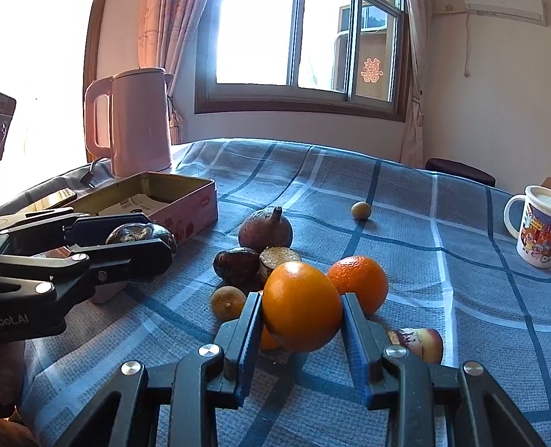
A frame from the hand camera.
<question>What's the depth to the surface at (333, 83) (cm)? No need to be exact.</question>
<answer>Maybe 169 centimetres.</answer>
<question>Is the surface at (475, 354) more distant from the camera than 24 centimetres? Yes or no?</question>
<answer>no</answer>
<question>Camera-to-surface at (511, 330) range (cm)? No need to be exact.</question>
<answer>The depth is 15 centimetres.</answer>
<question>Less than 120 centimetres between the lens and the surface at (223, 149)? Yes or no?</question>
<answer>yes</answer>
